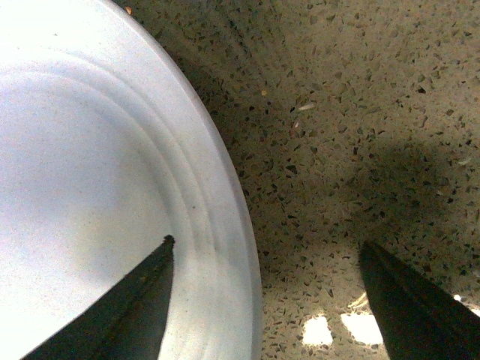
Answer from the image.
In the gripper's frame, the pale plate at pixel 90,188's up/down displacement from the approach line is 10 mm up.
To be in line with the pale plate at pixel 90,188, the fingertips should slide 67 mm left.
The pale plate at pixel 90,188 lies ahead of the gripper tips, along the gripper axis, by 24 mm.
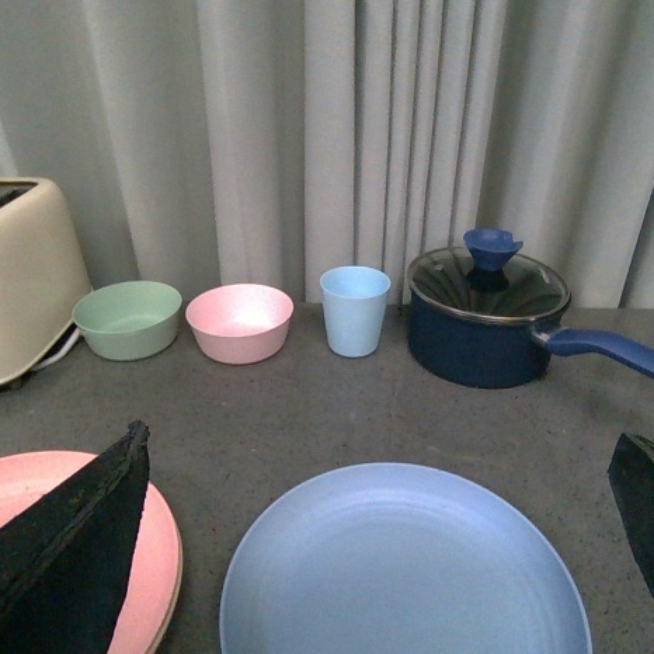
In the gripper's frame, the blue plate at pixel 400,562's up/down displacement from the approach line is 270 mm down.
To be in line with the blue plate, the fingertips should slide 41 mm right.
The blue plate lies ahead of the gripper tips, along the gripper axis, by 179 mm.
